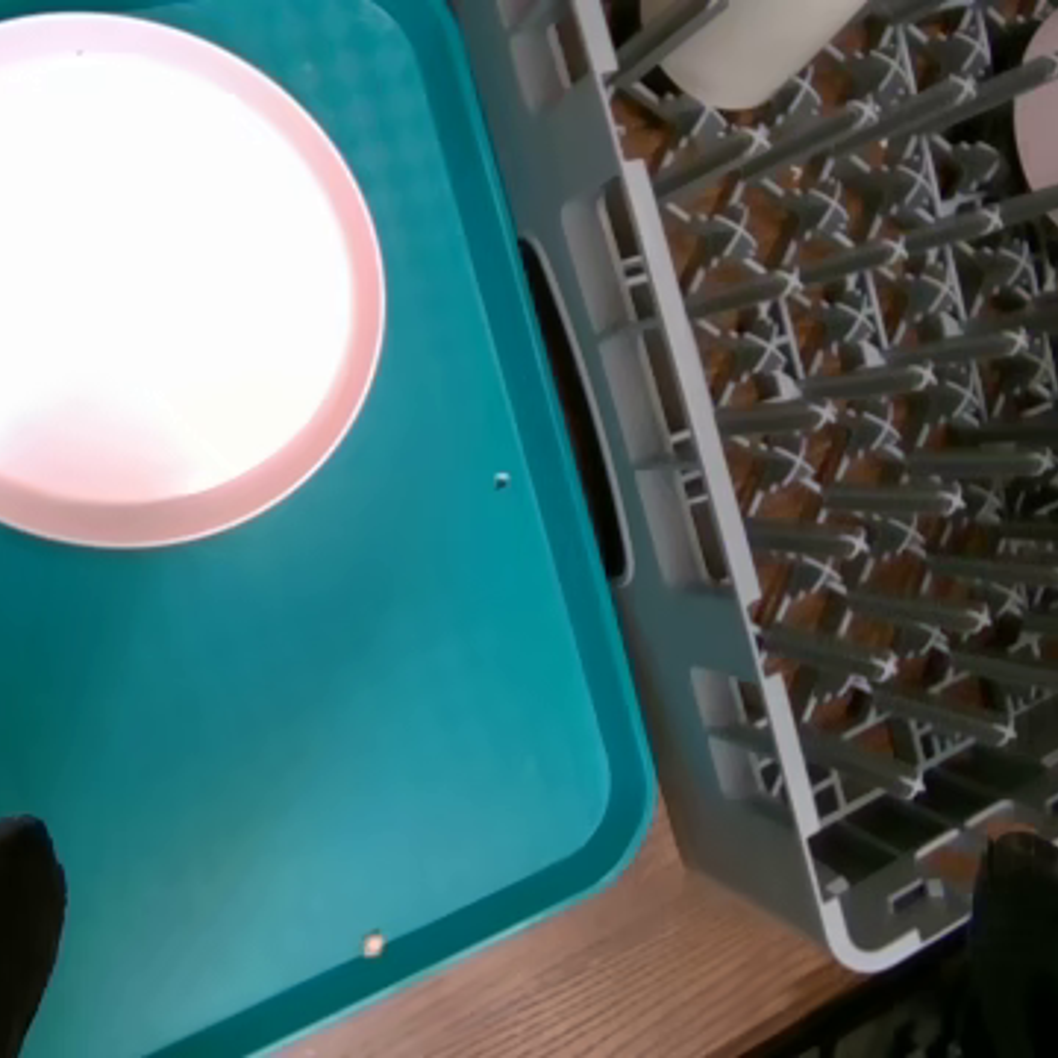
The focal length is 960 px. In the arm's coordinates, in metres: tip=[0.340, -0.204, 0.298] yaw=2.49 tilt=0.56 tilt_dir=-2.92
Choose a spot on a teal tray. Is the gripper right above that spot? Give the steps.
Teal tray: pixel (298, 709)
Spot straight below the gripper: (229, 586)
Gap right in the picture ≈ 0.027 m
Gap up in the picture ≈ -0.051 m
Picture right, in the arm's axes = (cos(yaw), sin(yaw)) = (cos(2.49), sin(2.49)) = (-0.795, 0.606)
Picture up, in the arm's axes = (-sin(yaw), cos(yaw)) = (-0.606, -0.795)
Move = gap right · picture right + gap up · picture up = 0.027 · (-0.795, 0.606) + (-0.051) · (-0.606, -0.795) = (0.009, 0.057) m
Goal = tip + move = (0.340, -0.204) + (0.009, 0.057) = (0.349, -0.147) m
Distance to move = √(0.009² + 0.057²) = 0.058 m
Lined up (within 0.02 m)? 0.058 ≥ 0.02, so no
